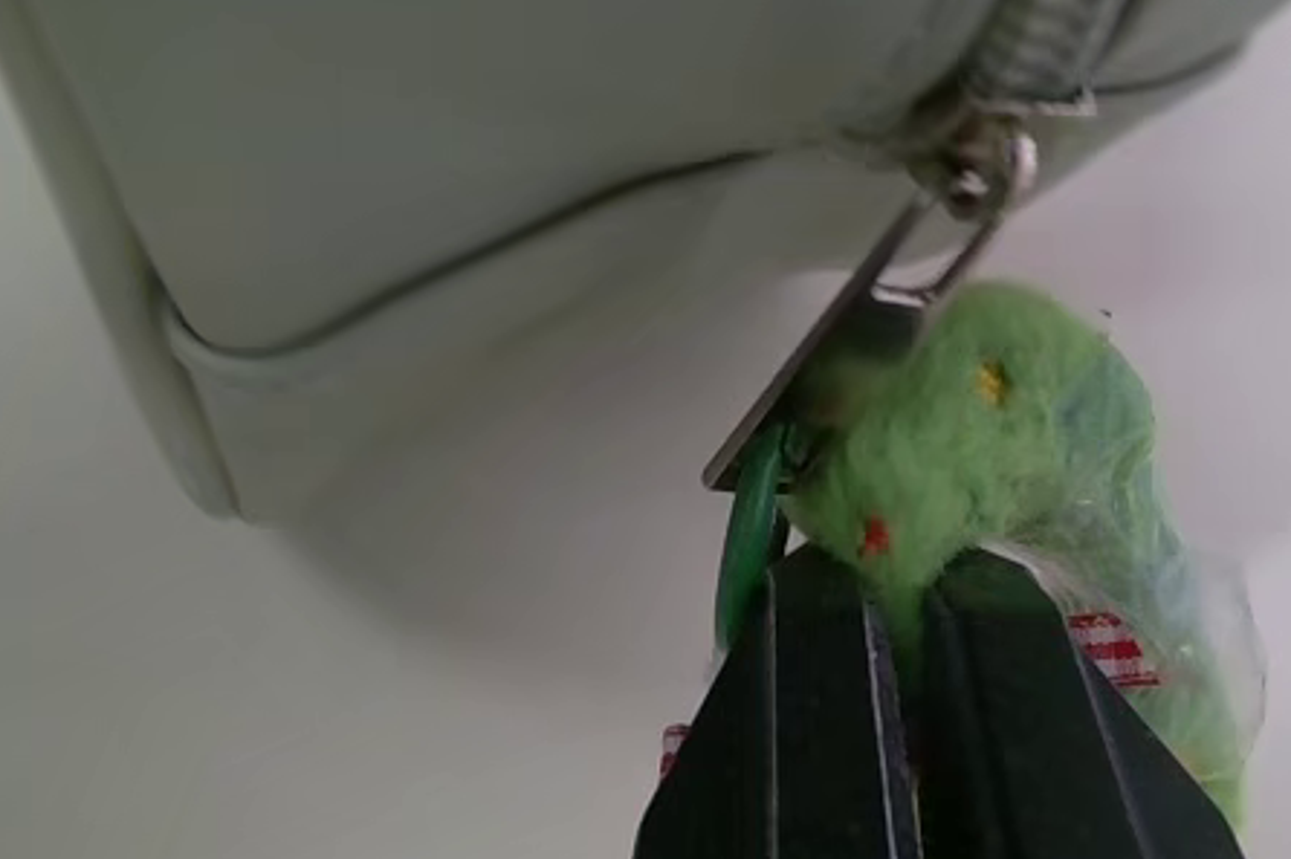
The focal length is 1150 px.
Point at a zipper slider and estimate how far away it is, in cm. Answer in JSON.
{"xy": [982, 169], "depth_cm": 8.2}
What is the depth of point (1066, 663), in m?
0.07
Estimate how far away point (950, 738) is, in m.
0.07
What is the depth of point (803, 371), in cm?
9.5
